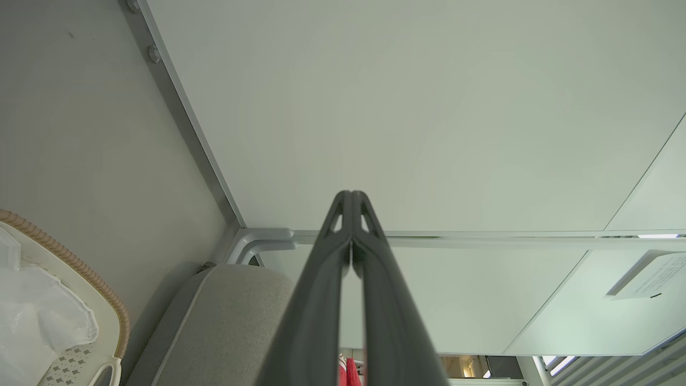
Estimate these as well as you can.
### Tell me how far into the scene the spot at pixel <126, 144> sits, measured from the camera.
52.4 centimeters

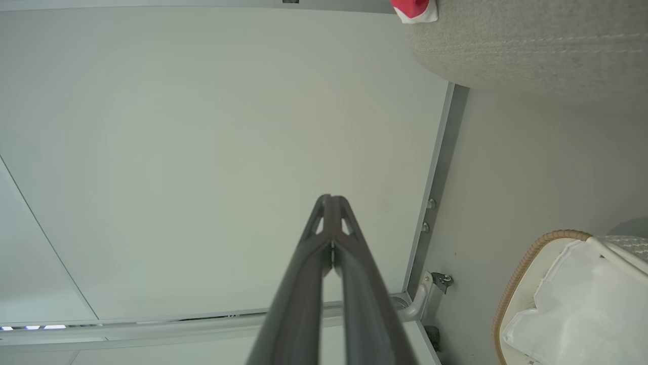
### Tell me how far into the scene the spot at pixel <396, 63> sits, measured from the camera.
60.5 centimeters

